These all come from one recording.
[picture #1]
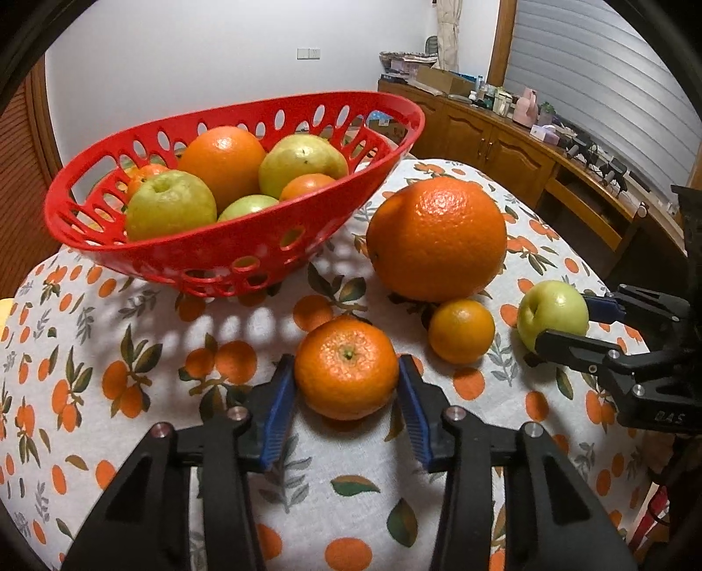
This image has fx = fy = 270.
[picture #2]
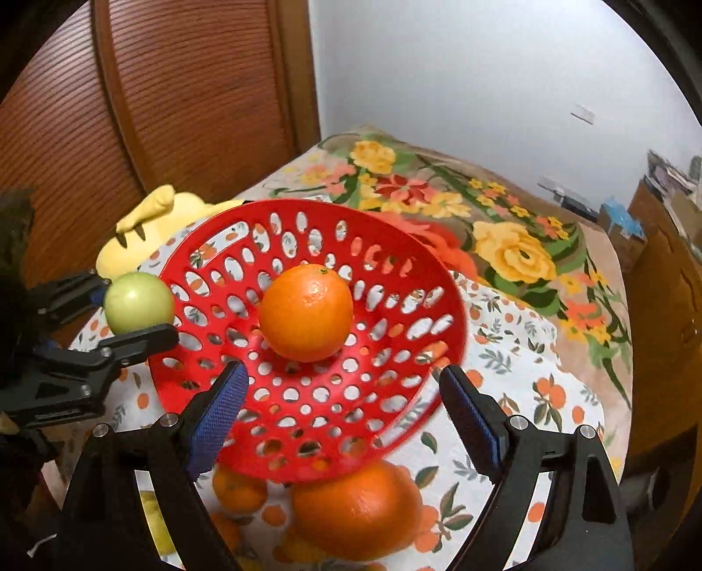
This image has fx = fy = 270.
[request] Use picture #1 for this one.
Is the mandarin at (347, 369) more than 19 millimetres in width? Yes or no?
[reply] yes
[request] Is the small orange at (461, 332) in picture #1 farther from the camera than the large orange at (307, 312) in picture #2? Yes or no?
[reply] no
